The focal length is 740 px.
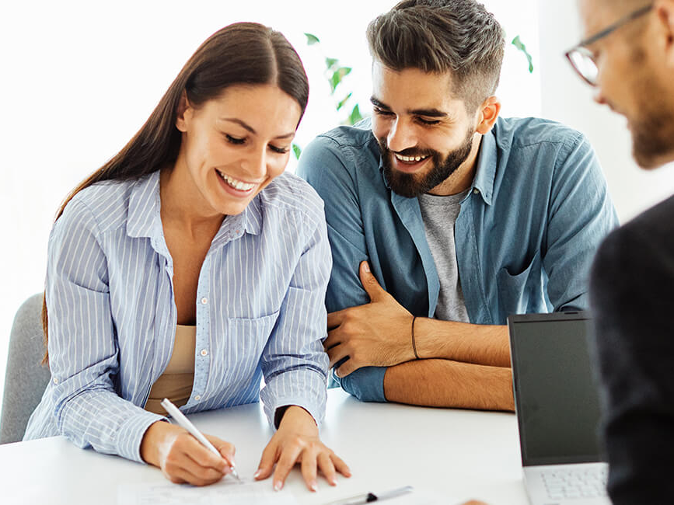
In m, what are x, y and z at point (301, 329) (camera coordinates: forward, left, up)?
(1.49, 0.07, -0.16)

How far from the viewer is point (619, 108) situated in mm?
708

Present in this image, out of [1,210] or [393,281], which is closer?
[393,281]

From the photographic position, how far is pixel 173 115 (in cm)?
141

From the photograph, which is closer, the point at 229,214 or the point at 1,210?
the point at 229,214

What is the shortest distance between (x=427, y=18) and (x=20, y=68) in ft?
5.74

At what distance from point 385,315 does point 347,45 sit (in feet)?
6.46

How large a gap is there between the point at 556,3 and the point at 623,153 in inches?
27.3

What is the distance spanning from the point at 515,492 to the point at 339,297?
64cm

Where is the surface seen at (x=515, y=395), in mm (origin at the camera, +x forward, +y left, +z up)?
(1194, -288, -231)

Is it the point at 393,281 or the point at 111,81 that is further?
the point at 111,81

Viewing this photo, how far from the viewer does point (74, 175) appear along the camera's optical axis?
2.86m

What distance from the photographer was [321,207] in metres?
1.58

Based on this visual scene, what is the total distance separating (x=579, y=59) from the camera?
80cm

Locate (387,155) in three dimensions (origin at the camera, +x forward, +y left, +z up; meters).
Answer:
(1.70, -0.12, 0.22)

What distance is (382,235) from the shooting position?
1.70 metres

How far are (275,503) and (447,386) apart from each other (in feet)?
1.64

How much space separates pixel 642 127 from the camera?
0.68m

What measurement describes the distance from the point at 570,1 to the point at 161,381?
7.83 feet

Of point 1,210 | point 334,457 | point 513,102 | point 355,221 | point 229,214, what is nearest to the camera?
point 334,457

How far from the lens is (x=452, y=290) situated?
1.72m

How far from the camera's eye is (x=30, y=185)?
2823 millimetres

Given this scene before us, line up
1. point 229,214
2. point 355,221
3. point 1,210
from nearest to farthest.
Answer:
point 229,214 < point 355,221 < point 1,210
